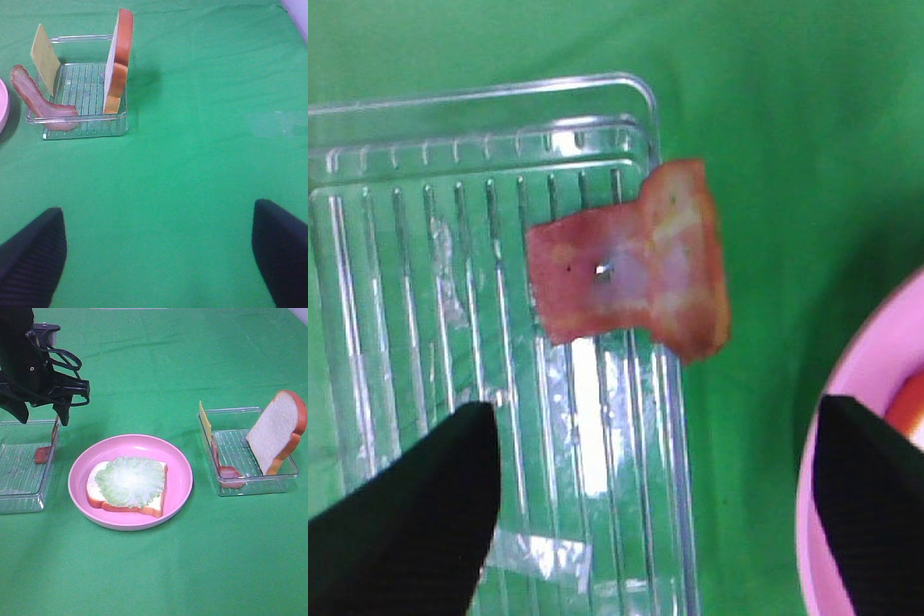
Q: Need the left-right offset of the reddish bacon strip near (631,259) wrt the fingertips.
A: Left: 0.2 in.
